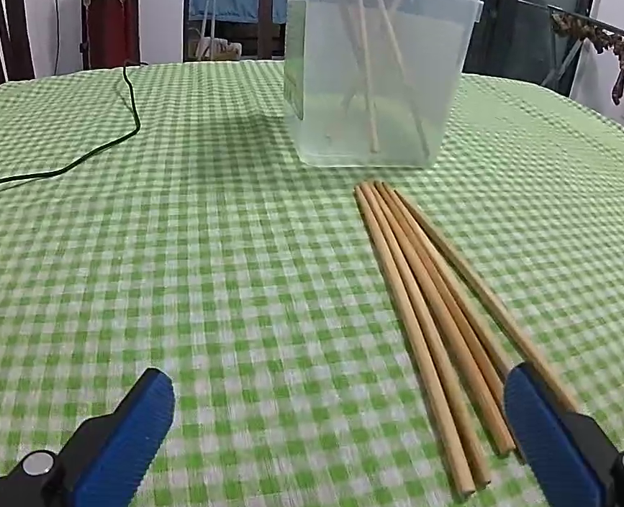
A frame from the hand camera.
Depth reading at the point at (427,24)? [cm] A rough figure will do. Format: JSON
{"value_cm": 30}
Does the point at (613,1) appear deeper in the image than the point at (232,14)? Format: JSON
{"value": false}
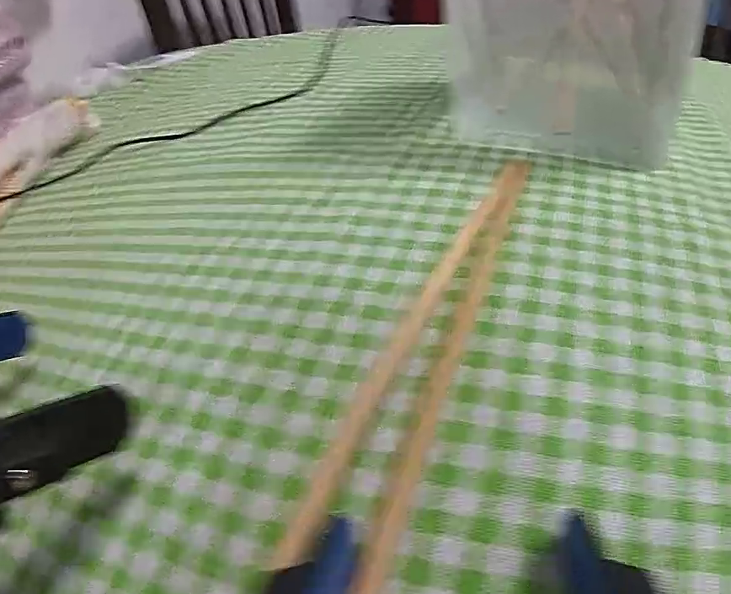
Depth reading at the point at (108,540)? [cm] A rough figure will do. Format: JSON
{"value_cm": 13}
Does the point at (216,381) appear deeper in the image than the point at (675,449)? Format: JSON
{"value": true}
